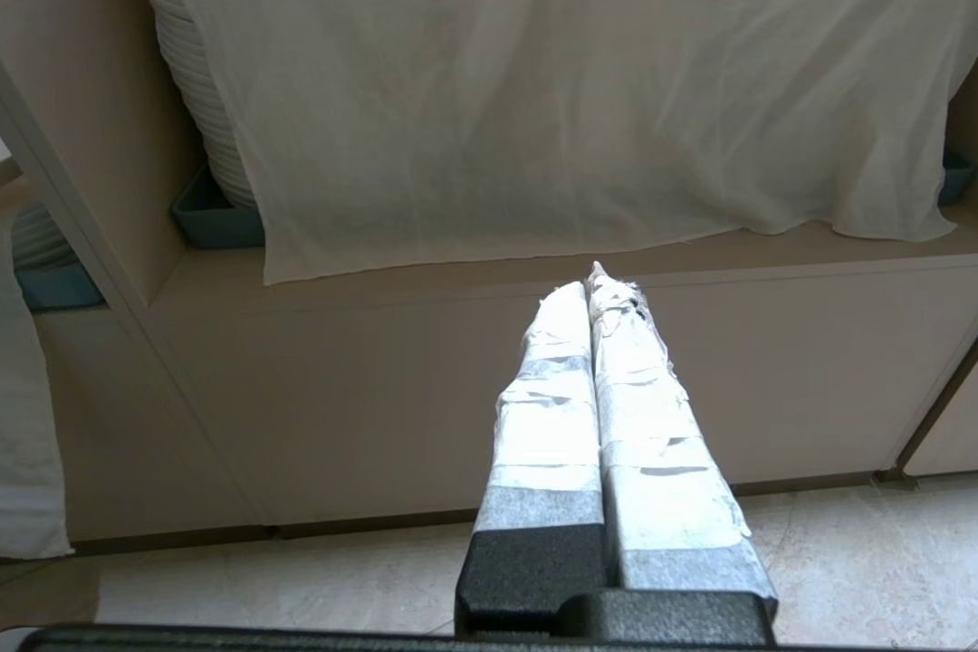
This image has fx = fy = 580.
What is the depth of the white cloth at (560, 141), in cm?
53.0
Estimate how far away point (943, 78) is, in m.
0.508
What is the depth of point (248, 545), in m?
0.785
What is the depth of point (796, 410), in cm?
68.5
